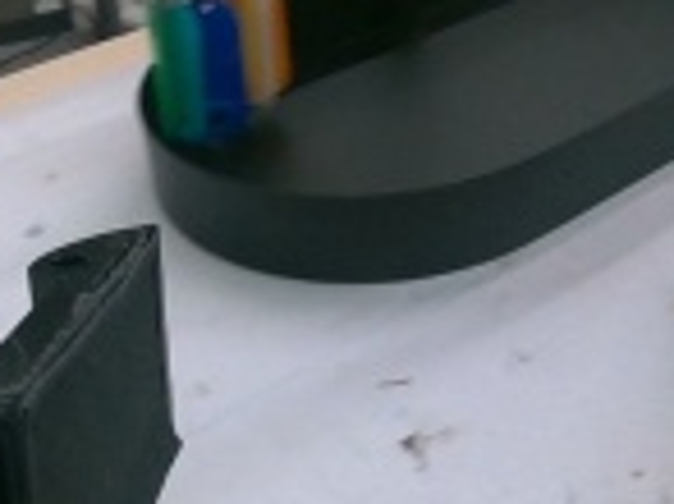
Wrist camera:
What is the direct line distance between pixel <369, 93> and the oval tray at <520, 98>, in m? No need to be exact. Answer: Looks like 0.06 m.
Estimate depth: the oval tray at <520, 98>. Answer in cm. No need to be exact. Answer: I'd say 37 cm.
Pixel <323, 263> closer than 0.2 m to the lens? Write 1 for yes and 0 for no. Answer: 0
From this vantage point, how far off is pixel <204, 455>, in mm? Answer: Roughly 237 mm.
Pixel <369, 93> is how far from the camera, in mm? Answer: Depth: 384 mm.
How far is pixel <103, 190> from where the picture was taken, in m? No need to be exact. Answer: The camera is 0.34 m from pixel <103, 190>.
